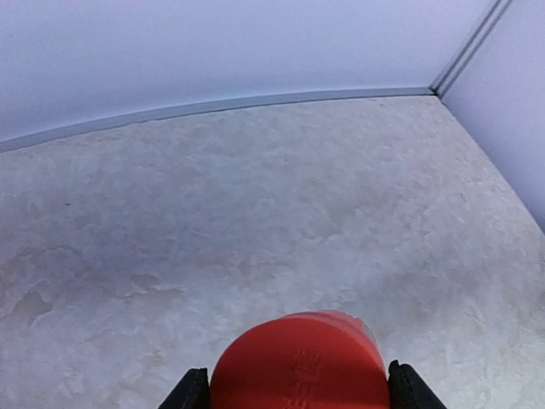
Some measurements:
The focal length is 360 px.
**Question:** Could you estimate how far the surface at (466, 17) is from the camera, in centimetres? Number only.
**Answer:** 59.2

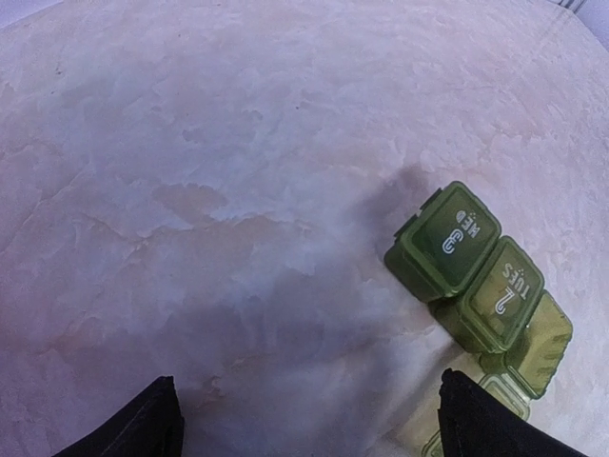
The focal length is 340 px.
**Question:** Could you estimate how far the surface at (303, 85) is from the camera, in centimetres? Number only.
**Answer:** 15.6

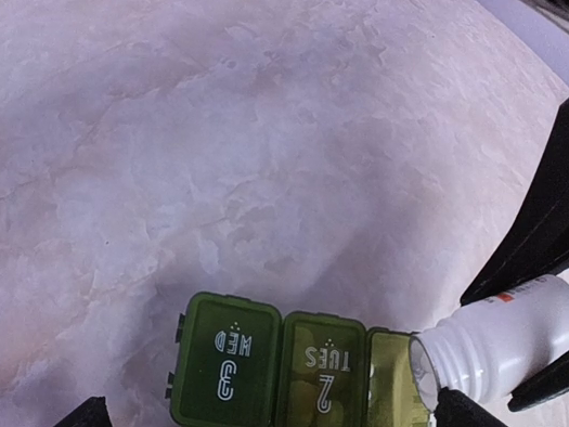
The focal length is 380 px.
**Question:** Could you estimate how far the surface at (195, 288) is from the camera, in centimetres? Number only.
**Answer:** 13.3

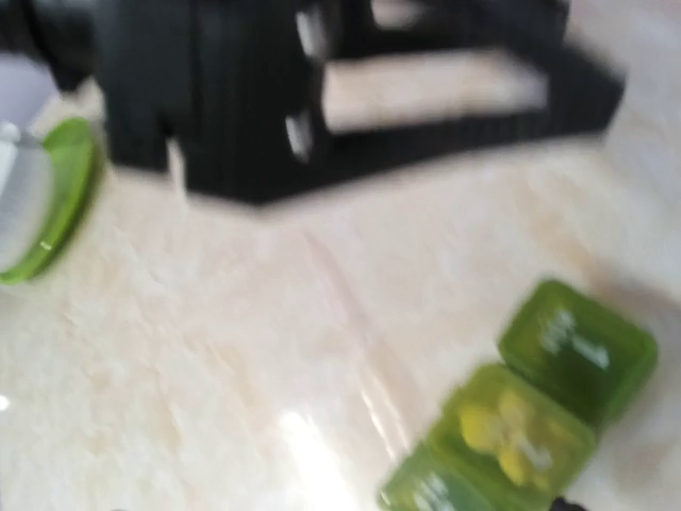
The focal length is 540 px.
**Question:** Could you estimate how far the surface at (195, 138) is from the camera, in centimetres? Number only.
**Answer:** 10.2

